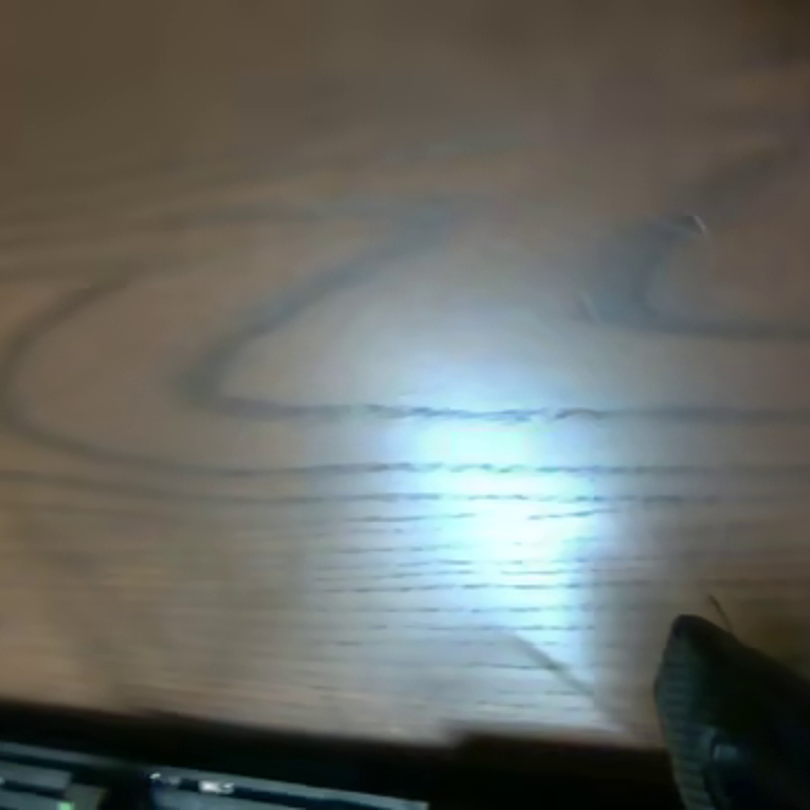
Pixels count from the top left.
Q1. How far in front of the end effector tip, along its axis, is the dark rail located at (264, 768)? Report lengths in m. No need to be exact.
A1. 0.14

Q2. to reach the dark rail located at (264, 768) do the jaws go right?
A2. no

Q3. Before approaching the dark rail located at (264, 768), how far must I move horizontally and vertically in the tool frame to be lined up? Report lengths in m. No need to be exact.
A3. left by 0.02, down by 0.19

